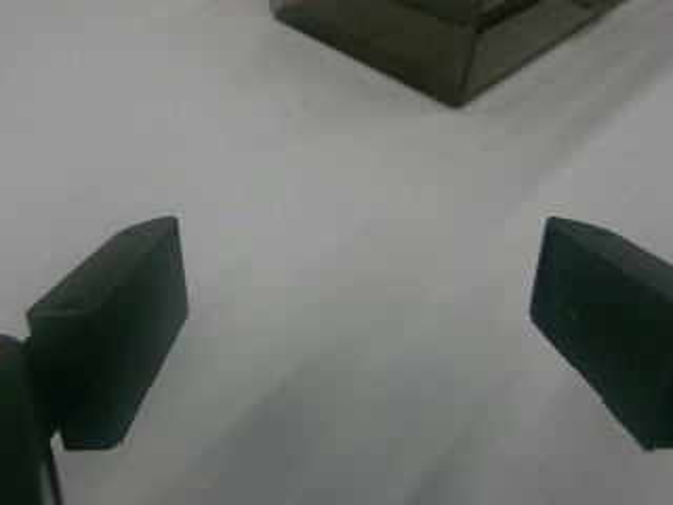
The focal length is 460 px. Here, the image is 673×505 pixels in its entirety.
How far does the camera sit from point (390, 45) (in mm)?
209

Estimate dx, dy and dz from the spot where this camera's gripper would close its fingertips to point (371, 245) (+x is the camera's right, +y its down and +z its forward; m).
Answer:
(0.004, -0.005, 0.041)

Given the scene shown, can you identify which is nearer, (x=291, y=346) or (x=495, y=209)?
(x=291, y=346)

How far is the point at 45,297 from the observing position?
2.69 inches

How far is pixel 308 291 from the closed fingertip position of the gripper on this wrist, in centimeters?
3.5

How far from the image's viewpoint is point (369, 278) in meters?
0.144

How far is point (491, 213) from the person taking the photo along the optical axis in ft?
0.535

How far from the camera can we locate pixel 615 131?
19.5 cm

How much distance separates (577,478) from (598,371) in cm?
4.0

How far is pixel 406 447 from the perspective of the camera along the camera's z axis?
0.112m

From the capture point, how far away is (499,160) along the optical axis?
0.596ft

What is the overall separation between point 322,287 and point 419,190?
0.186ft

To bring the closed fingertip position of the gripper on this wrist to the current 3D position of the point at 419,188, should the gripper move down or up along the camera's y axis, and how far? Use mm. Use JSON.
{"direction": "up", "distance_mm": 26}

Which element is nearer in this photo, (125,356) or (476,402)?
(125,356)

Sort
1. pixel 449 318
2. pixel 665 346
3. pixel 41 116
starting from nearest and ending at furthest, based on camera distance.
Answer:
pixel 665 346 < pixel 449 318 < pixel 41 116

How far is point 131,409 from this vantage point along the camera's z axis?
76 millimetres

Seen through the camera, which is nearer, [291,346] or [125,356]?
[125,356]

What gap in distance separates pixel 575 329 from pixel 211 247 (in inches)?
4.32

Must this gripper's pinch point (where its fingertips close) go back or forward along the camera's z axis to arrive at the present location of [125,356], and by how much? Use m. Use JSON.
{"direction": "back", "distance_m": 0.037}

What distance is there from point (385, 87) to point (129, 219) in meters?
0.130

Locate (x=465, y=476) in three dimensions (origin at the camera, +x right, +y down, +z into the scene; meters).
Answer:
(0.030, 0.053, 0.107)

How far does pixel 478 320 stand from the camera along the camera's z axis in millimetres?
135

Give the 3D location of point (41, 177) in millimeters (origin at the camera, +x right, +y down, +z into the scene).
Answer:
(-115, -29, 174)

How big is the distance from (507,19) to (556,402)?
14.9 centimetres

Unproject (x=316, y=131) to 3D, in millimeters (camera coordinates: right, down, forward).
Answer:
(-9, -51, 193)

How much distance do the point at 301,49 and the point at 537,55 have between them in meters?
0.119

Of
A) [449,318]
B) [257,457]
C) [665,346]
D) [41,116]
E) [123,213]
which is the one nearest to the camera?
[665,346]
